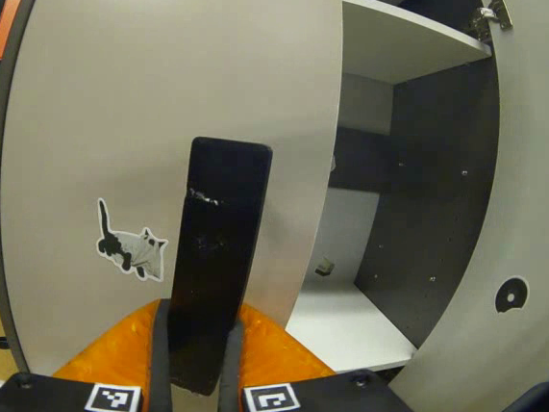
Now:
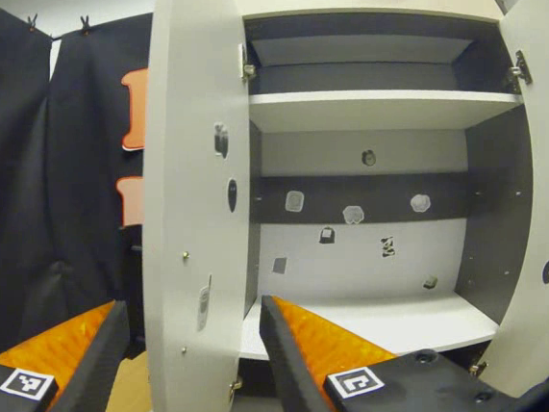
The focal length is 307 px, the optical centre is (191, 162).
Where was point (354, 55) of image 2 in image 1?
out of view
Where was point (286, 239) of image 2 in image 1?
hidden
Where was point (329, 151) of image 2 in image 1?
hidden
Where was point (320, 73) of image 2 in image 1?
hidden
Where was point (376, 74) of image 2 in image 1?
hidden
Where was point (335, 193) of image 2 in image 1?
hidden
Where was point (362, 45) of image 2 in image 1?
out of view
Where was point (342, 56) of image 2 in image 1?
out of view
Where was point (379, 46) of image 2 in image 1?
out of view
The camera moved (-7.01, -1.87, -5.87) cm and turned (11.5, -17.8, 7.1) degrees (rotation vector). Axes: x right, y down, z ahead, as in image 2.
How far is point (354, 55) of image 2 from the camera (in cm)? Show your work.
Match in image 1: out of view, so can't triangulate
Depth ≈ 54.8 cm
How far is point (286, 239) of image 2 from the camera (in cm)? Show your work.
Match in image 1: hidden, so can't triangulate
Depth ≈ 63.3 cm
